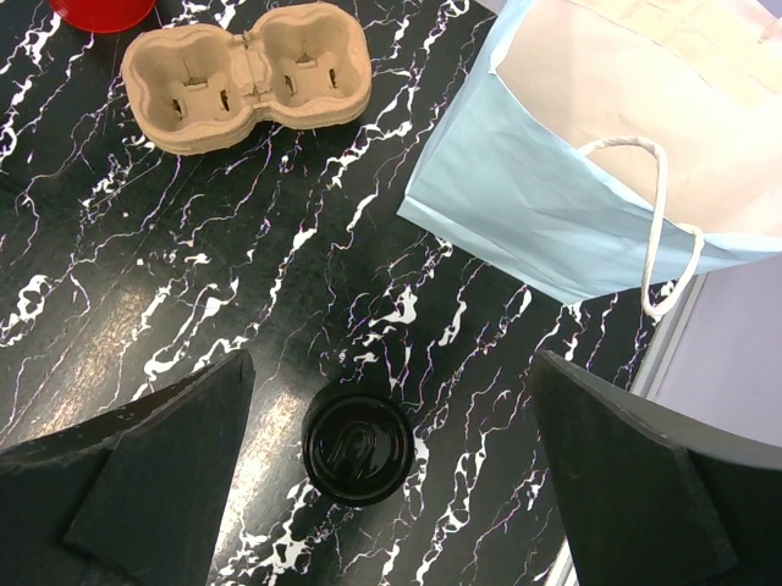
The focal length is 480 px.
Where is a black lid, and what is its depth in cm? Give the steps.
Location: (359, 451)
Opposite edges: (358, 394), (358, 506)
Apparent size = 506 - 394 = 112 px
Real size ≈ 8.6 cm
Depth = focal length × real size / apparent size = 480 × 8.6 / 112 = 36.9 cm
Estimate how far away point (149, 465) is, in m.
0.087
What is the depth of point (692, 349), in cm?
53.6
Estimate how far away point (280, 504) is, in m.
0.449
